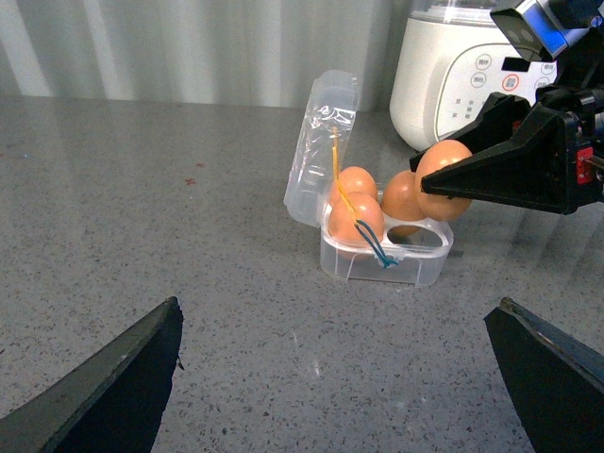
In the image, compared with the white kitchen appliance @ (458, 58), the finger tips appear lower.
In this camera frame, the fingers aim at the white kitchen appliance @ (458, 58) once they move up.
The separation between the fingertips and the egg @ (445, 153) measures 7 inches.
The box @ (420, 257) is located 7 inches from the end effector's fingertips.
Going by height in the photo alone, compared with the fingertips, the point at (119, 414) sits lower.
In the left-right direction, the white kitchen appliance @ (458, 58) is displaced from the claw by 7 inches right.
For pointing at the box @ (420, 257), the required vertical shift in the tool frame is down.
